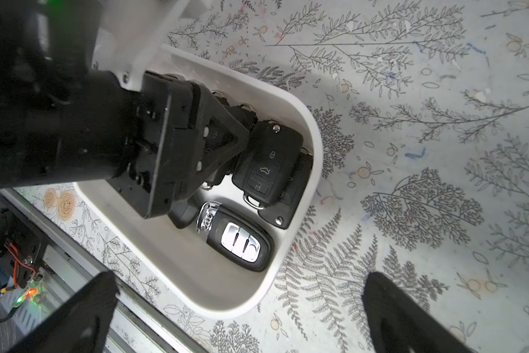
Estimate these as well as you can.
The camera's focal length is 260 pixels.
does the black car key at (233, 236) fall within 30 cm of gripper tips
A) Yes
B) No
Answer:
A
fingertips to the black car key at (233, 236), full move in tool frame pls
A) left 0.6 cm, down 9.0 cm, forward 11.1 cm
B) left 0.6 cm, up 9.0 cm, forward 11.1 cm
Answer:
A
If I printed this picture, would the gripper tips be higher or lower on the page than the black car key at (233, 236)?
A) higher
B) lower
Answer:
B
